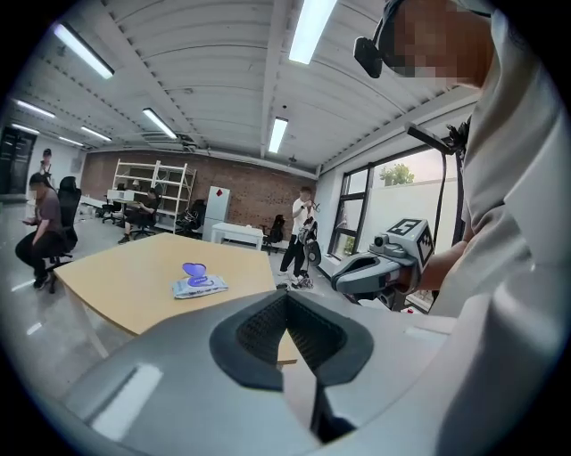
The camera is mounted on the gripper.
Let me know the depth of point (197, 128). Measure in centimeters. 277.1 centimeters
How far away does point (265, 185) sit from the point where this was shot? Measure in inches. 167.8 inches
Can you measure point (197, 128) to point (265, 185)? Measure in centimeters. 261.9 centimeters
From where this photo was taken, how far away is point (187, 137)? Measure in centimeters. 313.8 centimeters
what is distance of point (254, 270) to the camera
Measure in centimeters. 83.2 centimeters
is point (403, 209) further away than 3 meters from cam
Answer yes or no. no
